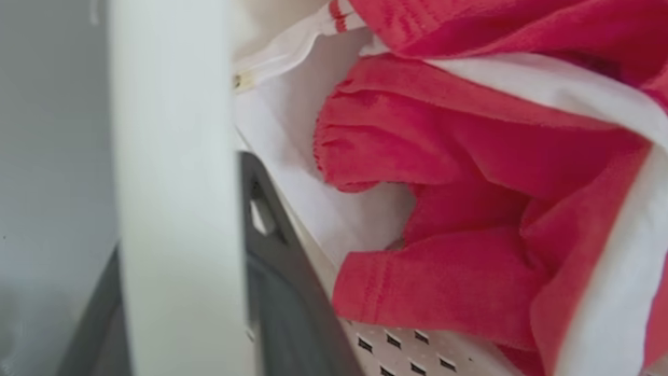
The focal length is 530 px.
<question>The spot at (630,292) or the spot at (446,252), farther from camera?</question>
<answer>the spot at (446,252)</answer>
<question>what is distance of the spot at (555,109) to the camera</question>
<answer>Somewhere near 0.165 meters.</answer>
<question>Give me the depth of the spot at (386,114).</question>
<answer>Somewhere near 0.180 meters.</answer>
